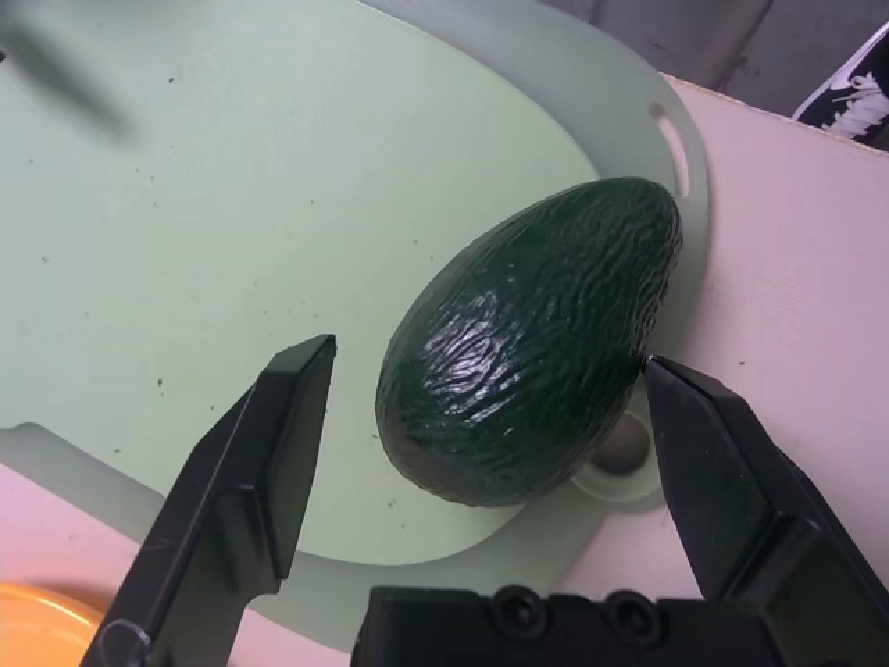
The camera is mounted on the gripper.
Before I pick it up, is the avocado wider than 3 cm?
Answer:
Yes
